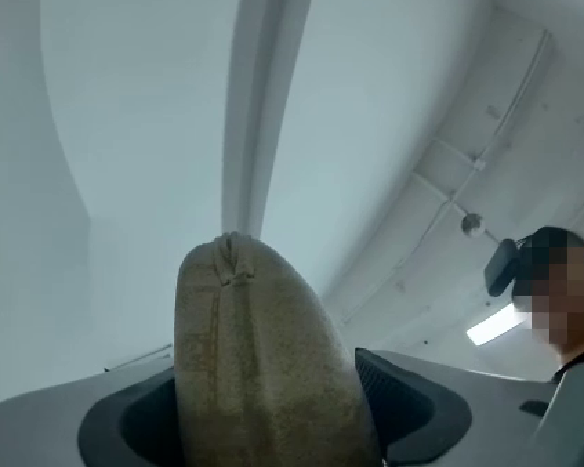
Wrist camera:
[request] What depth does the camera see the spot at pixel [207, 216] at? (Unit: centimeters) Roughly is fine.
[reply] It's roughly 102 centimeters from the lens.
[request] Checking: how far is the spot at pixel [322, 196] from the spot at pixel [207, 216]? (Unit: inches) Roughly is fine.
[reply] Around 26 inches, point to point.
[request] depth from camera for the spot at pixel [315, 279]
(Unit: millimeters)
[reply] Roughly 2295 millimeters from the viewpoint.
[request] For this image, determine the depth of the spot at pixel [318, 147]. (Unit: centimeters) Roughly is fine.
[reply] I'd estimate 94 centimeters.
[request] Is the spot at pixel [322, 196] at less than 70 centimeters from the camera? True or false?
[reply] False
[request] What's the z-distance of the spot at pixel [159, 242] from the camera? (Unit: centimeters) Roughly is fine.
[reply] The spot at pixel [159, 242] sits about 94 centimeters away.
